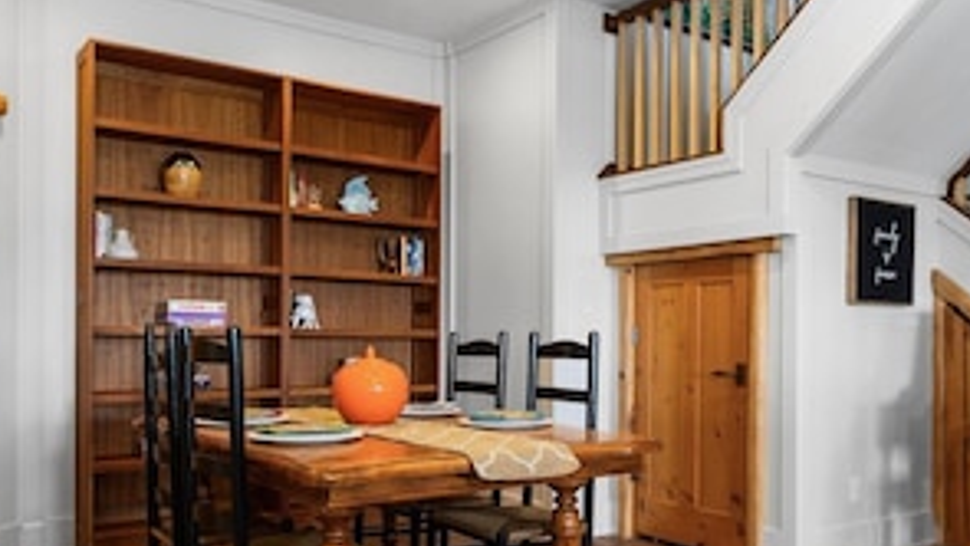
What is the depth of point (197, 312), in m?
4.35
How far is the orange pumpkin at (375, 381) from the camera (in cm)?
284.2
